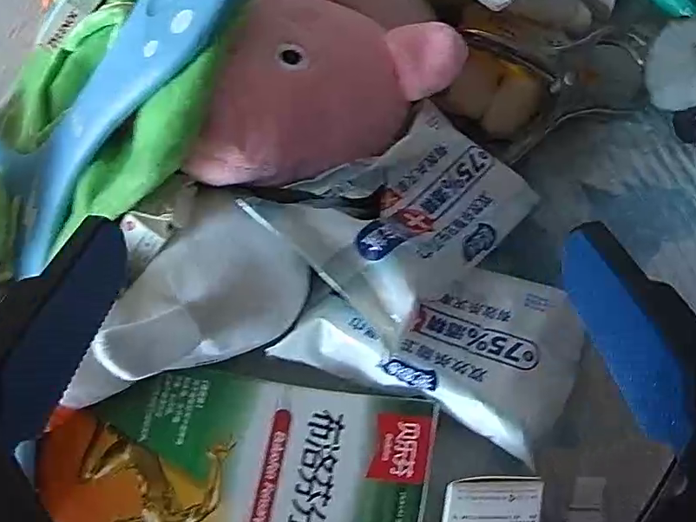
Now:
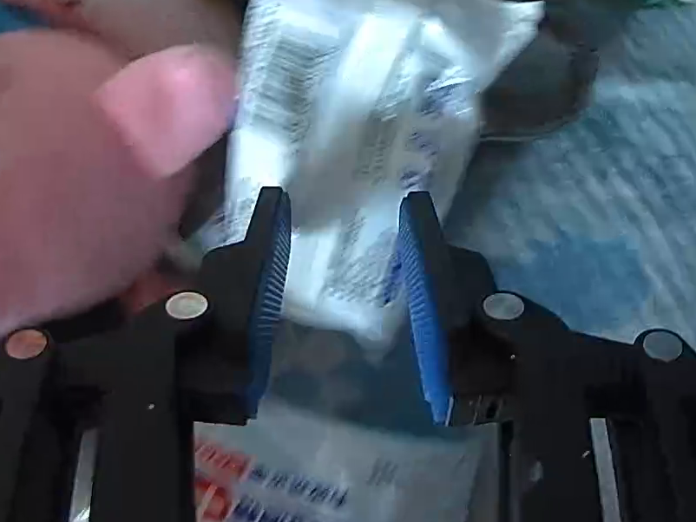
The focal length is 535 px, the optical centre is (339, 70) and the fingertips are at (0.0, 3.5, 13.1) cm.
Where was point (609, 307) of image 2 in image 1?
[674, 228]
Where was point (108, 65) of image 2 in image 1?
[369, 24]
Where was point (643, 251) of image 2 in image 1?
[694, 197]
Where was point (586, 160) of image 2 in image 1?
[659, 138]
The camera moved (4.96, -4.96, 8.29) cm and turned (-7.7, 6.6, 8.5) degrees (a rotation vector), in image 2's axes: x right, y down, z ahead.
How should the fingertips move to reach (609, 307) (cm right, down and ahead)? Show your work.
In image 1: (674, 228)
Lens distortion: too large to triangulate
Depth ≈ 13.2 cm
Right of the camera ≈ 8.0 cm
Down from the camera ≈ 7.0 cm
Offset = (right, down, depth) - fingertips = (8.0, 7.0, 13.2) - (0.0, 3.5, 13.1) = (8.0, 3.5, 0.1) cm
If I closed now, would that point be between the fingertips? no
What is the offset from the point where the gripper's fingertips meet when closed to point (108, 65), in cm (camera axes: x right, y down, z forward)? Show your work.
In image 1: (369, 24)
Lens distortion: too large to triangulate
Depth ≈ 14.5 cm
Right of the camera ≈ -6.7 cm
Down from the camera ≈ -0.1 cm
Offset = (right, down, depth) - fingertips = (-6.7, -0.1, 14.5) - (0.0, 3.5, 13.1) = (-6.7, -3.6, 1.4) cm
If I closed now, would that point be between the fingertips? no
